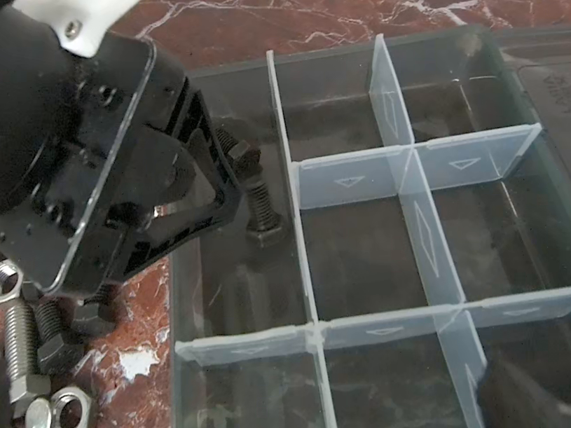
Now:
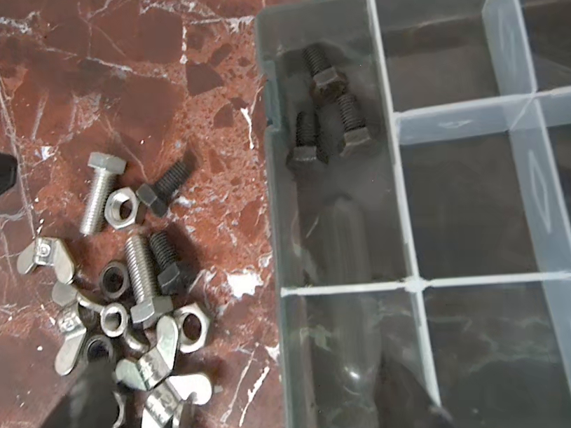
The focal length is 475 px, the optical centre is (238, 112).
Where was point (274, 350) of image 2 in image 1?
out of view
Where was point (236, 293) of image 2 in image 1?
[128, 375]
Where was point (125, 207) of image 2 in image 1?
[8, 282]
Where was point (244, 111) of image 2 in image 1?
hidden
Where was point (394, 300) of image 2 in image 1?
[297, 368]
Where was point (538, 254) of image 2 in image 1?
[430, 300]
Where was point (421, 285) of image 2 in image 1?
[321, 327]
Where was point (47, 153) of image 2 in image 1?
out of view
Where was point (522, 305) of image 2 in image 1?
[422, 365]
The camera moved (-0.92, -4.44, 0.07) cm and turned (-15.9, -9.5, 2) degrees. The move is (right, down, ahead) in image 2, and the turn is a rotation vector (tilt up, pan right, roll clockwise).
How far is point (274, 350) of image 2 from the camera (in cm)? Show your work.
Match in image 1: out of view, so can't triangulate
Estimated depth ~ 26.9 cm
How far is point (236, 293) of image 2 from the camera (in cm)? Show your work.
Match in image 1: (128, 375)
Lens distortion: small, but non-square pixels can throw off triangulation
Estimated depth ~ 28.5 cm
